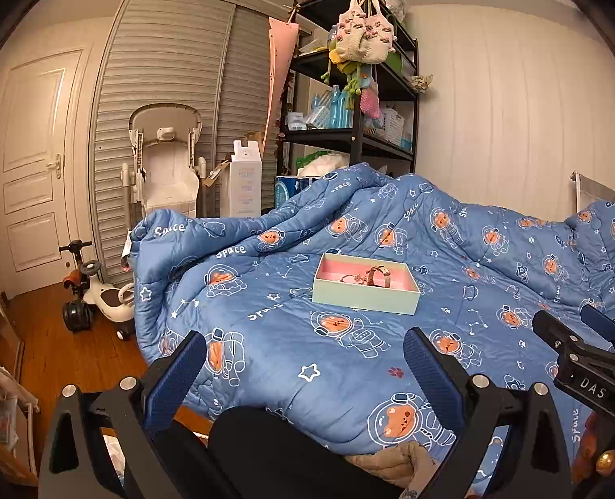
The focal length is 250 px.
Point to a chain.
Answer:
(348, 277)

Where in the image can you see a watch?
[376, 275]

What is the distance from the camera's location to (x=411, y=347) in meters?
0.100

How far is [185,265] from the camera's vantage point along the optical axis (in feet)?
1.572

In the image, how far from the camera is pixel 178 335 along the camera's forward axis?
14.52 inches

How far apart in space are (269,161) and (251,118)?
0.413 m

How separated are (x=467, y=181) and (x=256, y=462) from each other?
1708 millimetres

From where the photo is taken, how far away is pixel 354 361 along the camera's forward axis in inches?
11.74

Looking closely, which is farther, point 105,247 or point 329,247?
point 105,247

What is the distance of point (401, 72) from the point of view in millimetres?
1158

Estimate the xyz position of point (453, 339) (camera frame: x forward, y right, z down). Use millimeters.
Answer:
(361, 259, 156)

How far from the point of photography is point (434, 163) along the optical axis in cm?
145.0

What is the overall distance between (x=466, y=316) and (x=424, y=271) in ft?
0.724

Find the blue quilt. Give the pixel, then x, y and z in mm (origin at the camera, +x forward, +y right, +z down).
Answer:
(346, 351), at (318, 54, 140)

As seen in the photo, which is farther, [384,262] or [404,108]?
[404,108]

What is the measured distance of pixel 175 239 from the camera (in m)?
0.465

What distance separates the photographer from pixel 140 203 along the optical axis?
1.178m

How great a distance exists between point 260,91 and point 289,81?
0.749 meters

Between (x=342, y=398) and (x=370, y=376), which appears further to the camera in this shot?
(x=370, y=376)

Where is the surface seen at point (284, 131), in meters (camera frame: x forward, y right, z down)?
(1.213, -0.121, -0.632)
